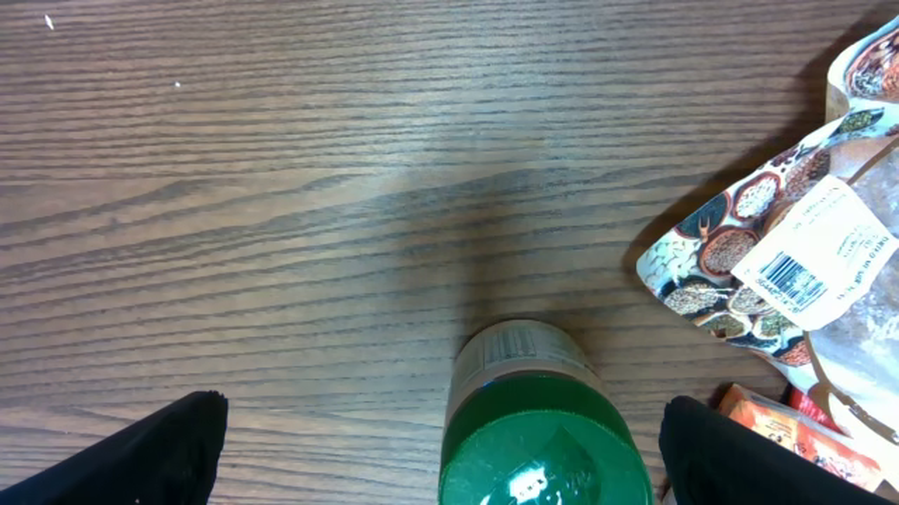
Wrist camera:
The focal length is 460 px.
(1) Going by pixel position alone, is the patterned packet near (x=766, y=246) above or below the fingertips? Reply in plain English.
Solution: The patterned packet near (x=766, y=246) appears above the fingertips in the shot.
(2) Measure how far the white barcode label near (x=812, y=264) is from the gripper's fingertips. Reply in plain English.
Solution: Measured at the fingertips, my distance to the white barcode label near (x=812, y=264) is 15.4 cm.
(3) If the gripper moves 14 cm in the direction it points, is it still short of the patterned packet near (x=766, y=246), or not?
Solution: Nope.
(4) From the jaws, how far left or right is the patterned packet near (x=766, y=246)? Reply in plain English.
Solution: Seen from the wrist camera, the patterned packet near (x=766, y=246) is offset from the fingertips by 11.8 cm right.
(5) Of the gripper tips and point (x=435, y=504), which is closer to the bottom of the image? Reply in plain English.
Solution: Point (x=435, y=504) is nearer the bottom of the image than the gripper tips.
